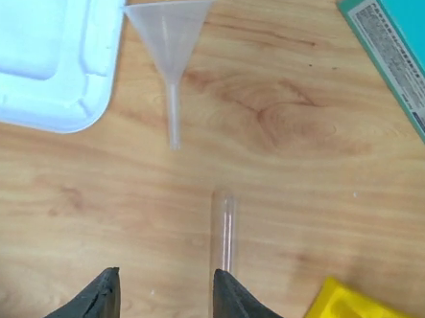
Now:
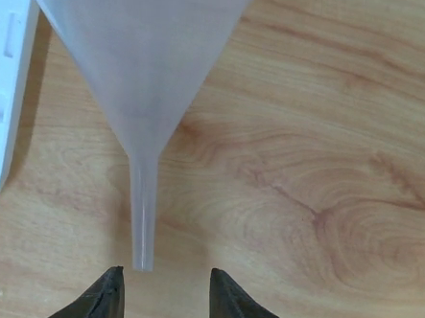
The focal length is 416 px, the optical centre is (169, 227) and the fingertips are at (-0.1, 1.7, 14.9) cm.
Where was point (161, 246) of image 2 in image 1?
[183, 135]
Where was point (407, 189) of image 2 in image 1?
[300, 95]
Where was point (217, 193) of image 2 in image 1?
[207, 105]
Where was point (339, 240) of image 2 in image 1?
[272, 125]
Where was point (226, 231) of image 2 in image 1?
[215, 125]
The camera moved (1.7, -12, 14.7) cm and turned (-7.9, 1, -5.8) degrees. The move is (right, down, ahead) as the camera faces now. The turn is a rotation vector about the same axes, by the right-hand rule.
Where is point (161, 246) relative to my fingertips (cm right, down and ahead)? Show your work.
Match in image 1: (183, 135)
Lens distortion: small
Without the rotation = (183, 135) rotated by (7.9, -1, 5.8) degrees = (189, 74)
Shift in y = 74 - 246 = -172 px
Pixels from centre = 74 - 227 = -153 px
Depth = (focal length * move down - pixels from centre * move ahead) / shift = (416 * (-12) - (-153) * 14.7) / (-172) = (-4992 - (-2249.1)) / (-172) = -2742.9 / (-172) = 15.9 cm
Right of the camera = (x - centre x) * depth / focal length = (161 - 169) * 15.9 / 416 = -0.3 cm
Down from the camera = (y - centre y) * depth / focal length = (246 - 227) * 15.9 / 416 = 0.7 cm
From the fingertips = (right, down, depth) - fingertips = (-0.3, 0.7, 15.9) - (-0.1, 1.7, 14.9) = (-0.2, -1.0, 1.0) cm
Between the fingers? maybe
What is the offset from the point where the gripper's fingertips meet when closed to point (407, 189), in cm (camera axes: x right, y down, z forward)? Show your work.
Match in image 1: (300, 95)
Lens distortion: small
Without the rotation = (300, 95) rotated by (7.9, -1, 5.8) degrees = (315, 44)
Shift in y = 44 - 189 = -145 px
Pixels from centre = 44 - 227 = -183 px
Depth = (focal length * move down - pixels from centre * move ahead) / shift = (416 * (-12) - (-183) * 14.7) / (-145) = (-4992 - (-2690.1)) / (-145) = -2301.9 / (-145) = 15.9 cm
Right of the camera = (x - centre x) * depth / focal length = (407 - 169) * 15.9 / 416 = 9.1 cm
Down from the camera = (y - centre y) * depth / focal length = (189 - 227) * 15.9 / 416 = -1.5 cm
From the fingertips = (right, down, depth) - fingertips = (9.1, -1.5, 15.9) - (-0.1, 1.7, 14.9) = (9.2, -3.2, 1.0) cm
Between the fingers? no
